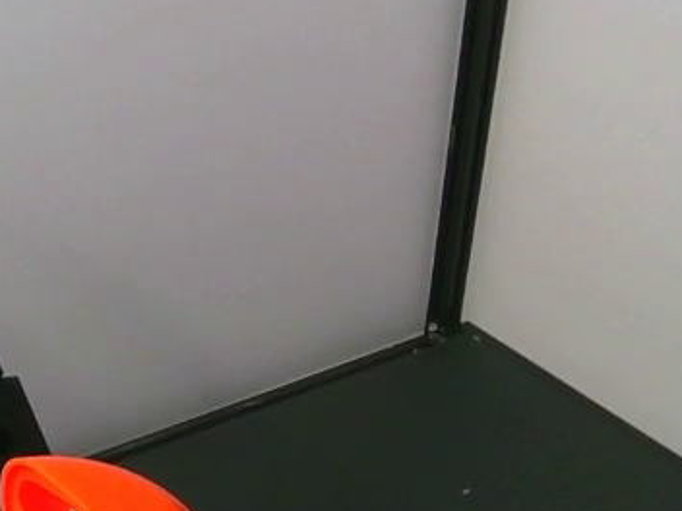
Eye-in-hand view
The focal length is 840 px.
Can you tell how far the point at (266, 78) is from the camera? Tell me briefly.
74.1 cm, roughly.
how far away is the point at (663, 242) from the camera in this shot
Answer in a sentence.
The depth is 77.1 cm.
Looking at this photo, what's the depth of the point at (398, 39)? Tell me briefly.
81.4 cm from the camera.
From the camera, how far is the point at (159, 326)? Tell me briefly.
Estimated at 77.9 cm.
Guess how far the point at (281, 345) is from the lens. Answer in a sentence.
It's roughly 88.8 cm from the lens.
Find the depth of the point at (291, 173). Tell me briefly.
Roughly 80.1 cm from the viewpoint.
What's the depth of the point at (109, 132) in this frame? Answer in a sentence.
It's 66.9 cm away.
